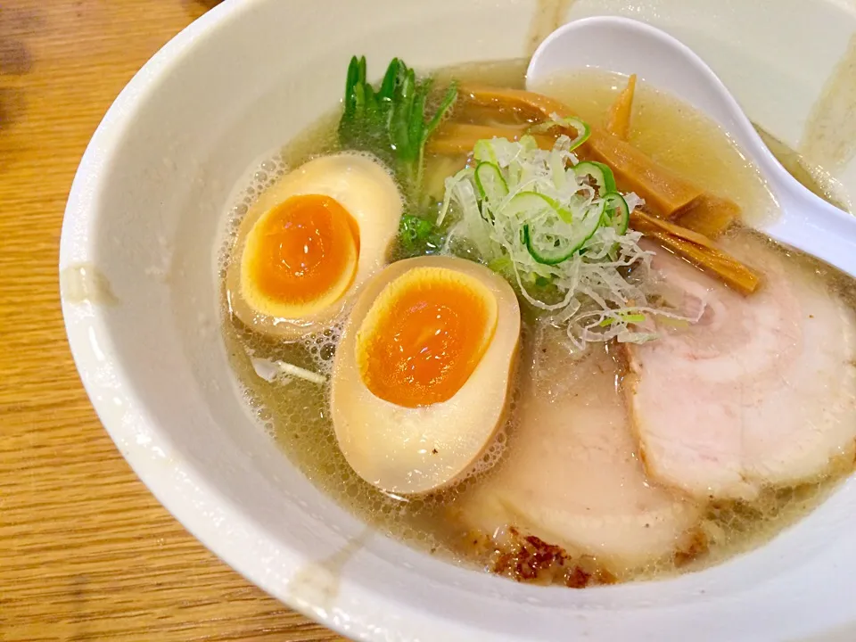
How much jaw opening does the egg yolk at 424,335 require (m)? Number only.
0.027
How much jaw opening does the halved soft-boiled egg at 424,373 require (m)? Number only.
0.040
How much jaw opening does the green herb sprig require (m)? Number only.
0.034
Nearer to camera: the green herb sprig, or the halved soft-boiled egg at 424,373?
halved soft-boiled egg
